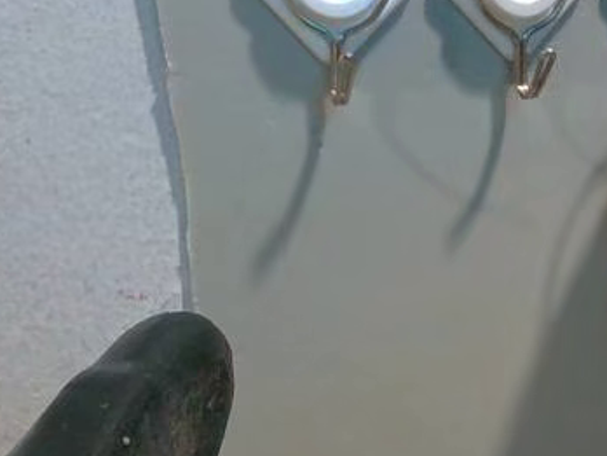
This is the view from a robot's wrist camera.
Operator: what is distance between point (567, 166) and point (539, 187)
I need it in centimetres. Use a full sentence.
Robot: Point (567, 166) and point (539, 187) are 1.2 cm apart.
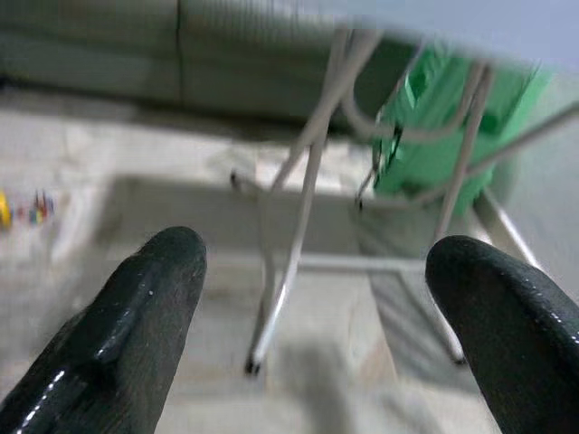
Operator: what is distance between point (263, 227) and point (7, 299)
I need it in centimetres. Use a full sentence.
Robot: Point (263, 227) and point (7, 299) are 57.8 cm apart.
